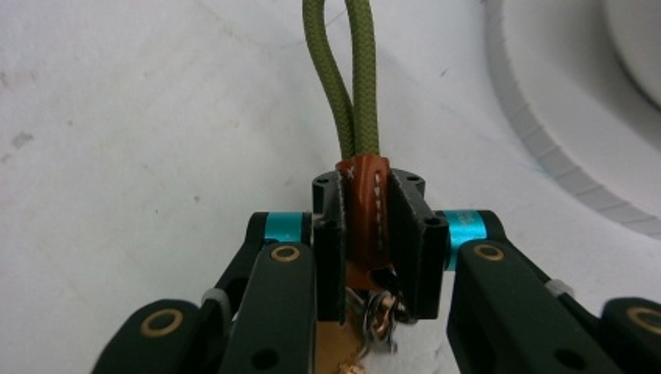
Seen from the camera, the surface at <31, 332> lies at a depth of 12cm.
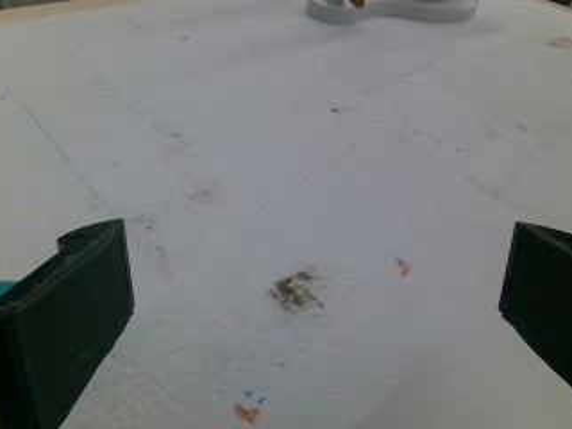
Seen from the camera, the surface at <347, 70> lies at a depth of 33cm.
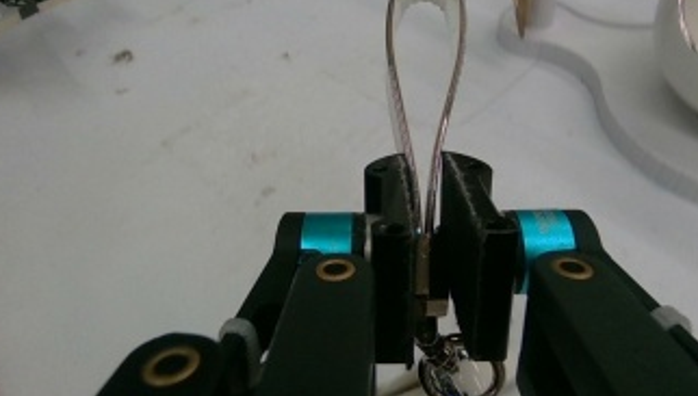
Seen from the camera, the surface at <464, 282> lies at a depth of 8cm.
